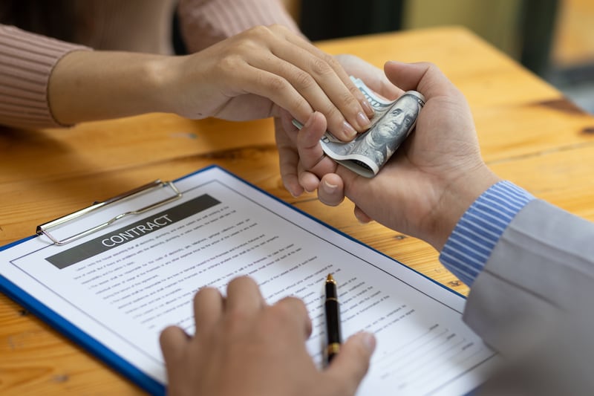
Operator: What distance separates the blue striped shirt cuff at (482, 229) from the camera (m)?
Robot: In this image, the depth of the blue striped shirt cuff at (482, 229) is roughly 0.650 metres.
Operator: depth of pixel (229, 247)
Use m.
Robot: Pixel (229, 247) lies at roughly 0.690 metres from the camera.
Operator: Along the camera's optical axis, how much farther is the hundred dollar bill at (378, 134) than the black pen at (332, 319) (m)?
Robot: Depth-wise, the hundred dollar bill at (378, 134) exceeds the black pen at (332, 319) by 0.105 metres.
Operator: Distance between the metal clip of clipboard at (103, 203) and the hundred dollar bill at (378, 134) please
Use m.
Robot: As the crow flies, the metal clip of clipboard at (103, 203) to the hundred dollar bill at (378, 134) is 0.202 metres.
Operator: Along the viewing direction, how far away is the metal clip of clipboard (m)?
Robot: Measured from the camera, the metal clip of clipboard is 0.727 metres away.
Operator: what is distance of pixel (555, 293) to the camera
Use m.
Robot: Seen from the camera, pixel (555, 293) lies at a depth of 0.609 metres.
